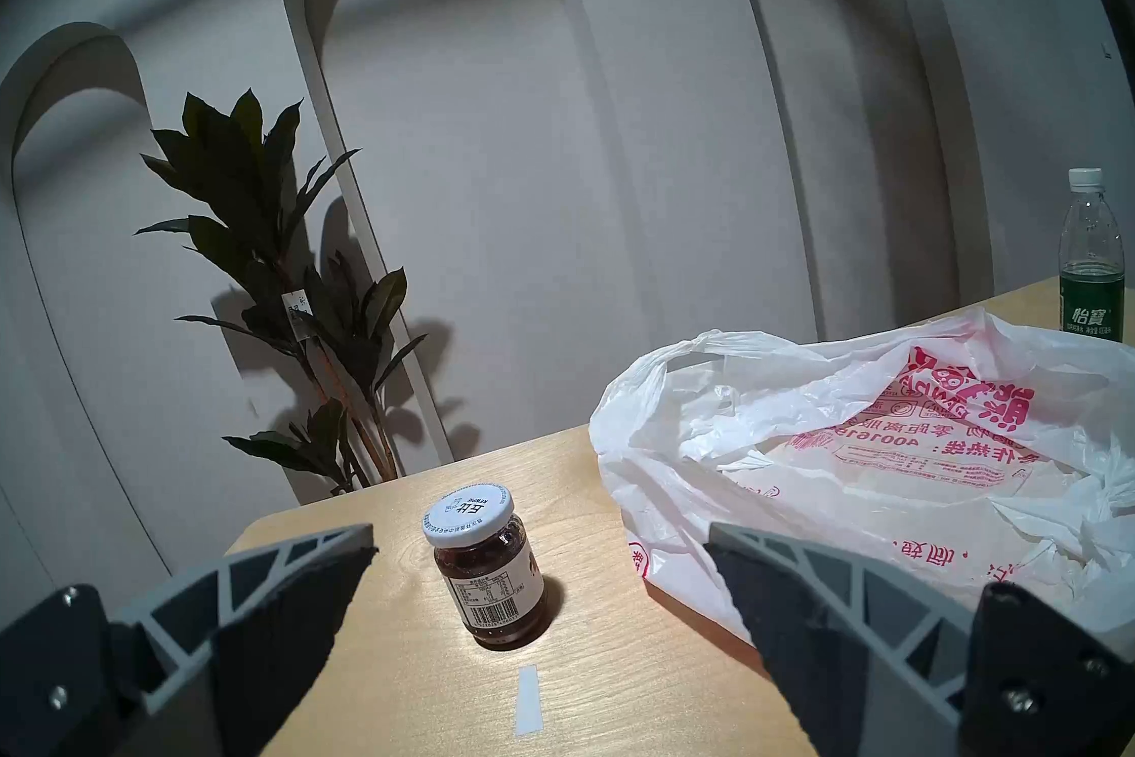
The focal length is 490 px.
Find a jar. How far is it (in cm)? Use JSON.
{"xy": [476, 534], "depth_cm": 27.0}
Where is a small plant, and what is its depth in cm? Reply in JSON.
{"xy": [219, 161], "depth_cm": 100.2}
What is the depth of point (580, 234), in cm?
160.8
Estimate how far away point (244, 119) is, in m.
0.993
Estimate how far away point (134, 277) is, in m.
1.498
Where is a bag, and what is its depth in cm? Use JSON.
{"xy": [971, 450], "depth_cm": 32.4}
